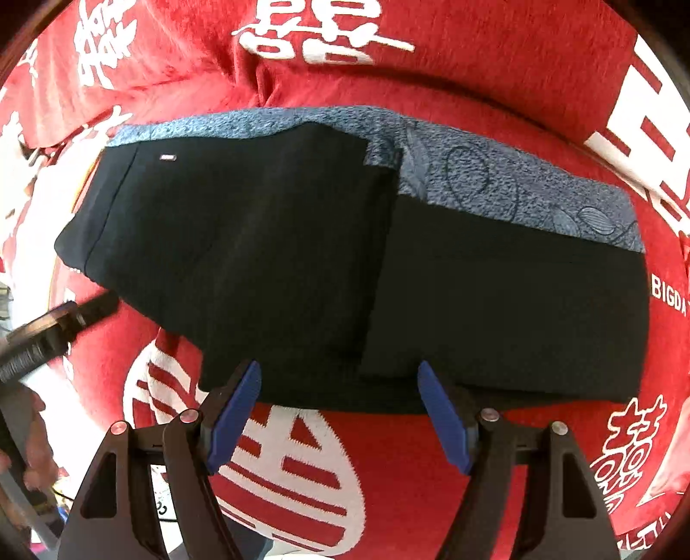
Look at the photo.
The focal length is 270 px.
pixel (321, 517) depth estimate	15 cm
pixel (192, 107) distance to camera	23 cm
straight-line distance pixel (505, 176) to pixel (343, 445)	19 cm
pixel (481, 159) range from camera	12 cm
distance pixel (311, 175) to pixel (350, 280)	8 cm
distance between pixel (192, 107) and pixel (321, 517)	45 cm
pixel (343, 445) distance from lens	15 cm
deeper object, pixel (505, 176) vs pixel (311, 175)	Pixel (311, 175)
